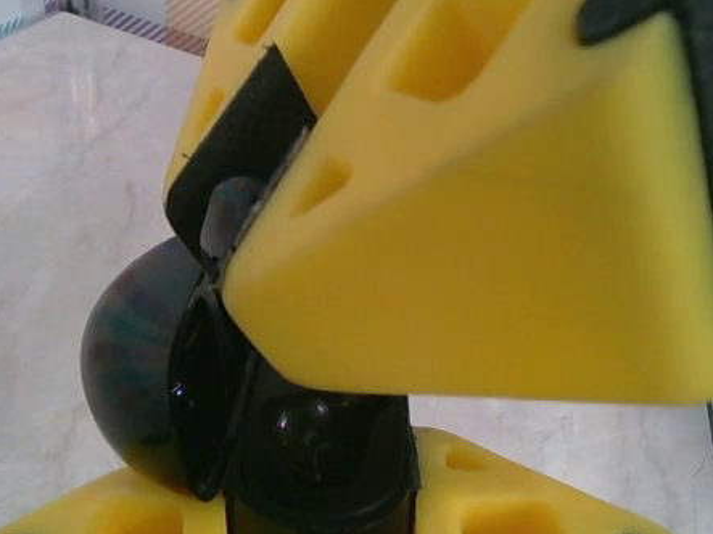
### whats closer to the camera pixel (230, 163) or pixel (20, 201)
pixel (230, 163)

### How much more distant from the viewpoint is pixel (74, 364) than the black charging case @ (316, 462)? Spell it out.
two hundred ninety-eight millimetres

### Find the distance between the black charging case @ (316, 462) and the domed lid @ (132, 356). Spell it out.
twenty-four millimetres

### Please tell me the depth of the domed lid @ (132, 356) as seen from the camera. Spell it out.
seventy-two millimetres

